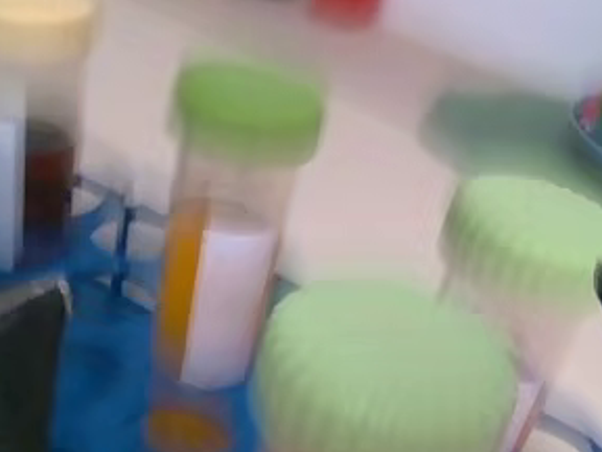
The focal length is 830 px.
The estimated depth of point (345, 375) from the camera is 10.6 centimetres.
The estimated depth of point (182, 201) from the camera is 19.6 centimetres.
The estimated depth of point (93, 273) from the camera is 26.1 centimetres.
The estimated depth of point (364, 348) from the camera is 11.1 centimetres.
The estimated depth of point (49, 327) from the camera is 9.5 centimetres.
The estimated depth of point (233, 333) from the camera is 20.9 centimetres.
